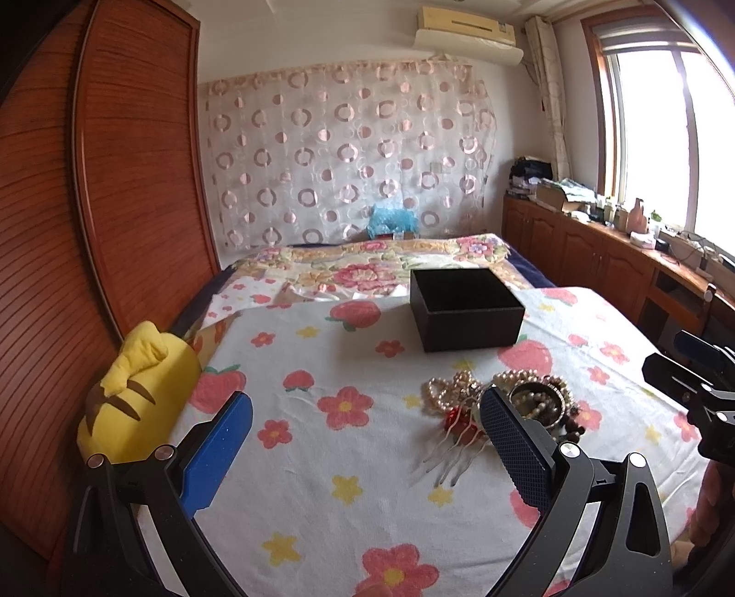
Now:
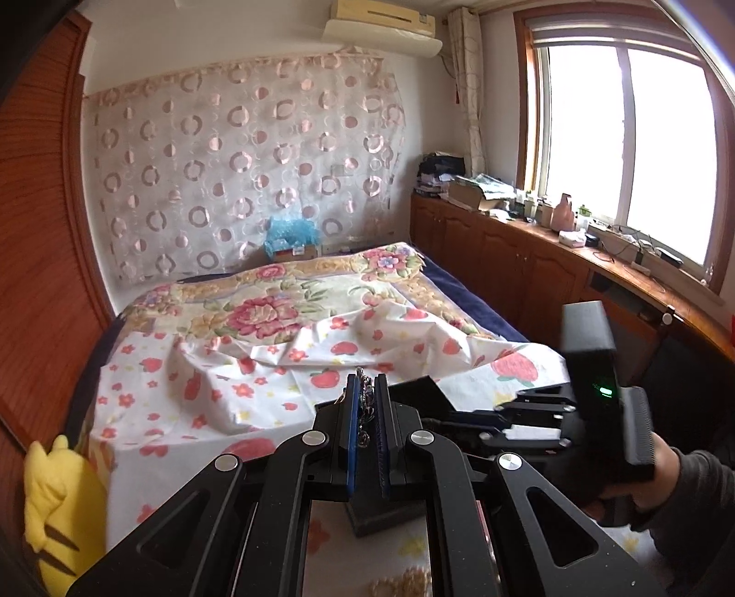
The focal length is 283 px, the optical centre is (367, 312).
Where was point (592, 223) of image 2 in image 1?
[663, 229]
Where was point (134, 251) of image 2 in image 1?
[243, 222]
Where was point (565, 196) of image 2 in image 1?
[638, 201]
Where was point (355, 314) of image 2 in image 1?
hidden
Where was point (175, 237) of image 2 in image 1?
[284, 213]
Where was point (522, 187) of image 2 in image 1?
[602, 193]
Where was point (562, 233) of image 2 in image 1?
[633, 234]
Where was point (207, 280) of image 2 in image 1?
[315, 247]
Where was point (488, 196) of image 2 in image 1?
[570, 198]
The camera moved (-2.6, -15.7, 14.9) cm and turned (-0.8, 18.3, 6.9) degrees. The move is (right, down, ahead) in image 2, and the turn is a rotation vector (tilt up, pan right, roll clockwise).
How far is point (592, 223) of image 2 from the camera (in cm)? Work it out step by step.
In image 1: (663, 229)
Lens distortion: too large to triangulate
Depth ≈ 118.2 cm
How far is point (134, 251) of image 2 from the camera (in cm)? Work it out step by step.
In image 1: (243, 222)
Lens distortion: too large to triangulate
Depth ≈ 144.5 cm
